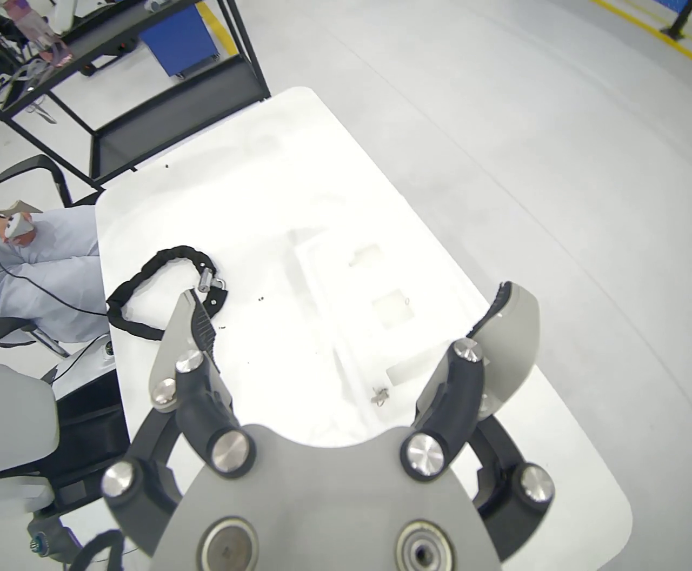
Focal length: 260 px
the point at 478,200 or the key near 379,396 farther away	point at 478,200
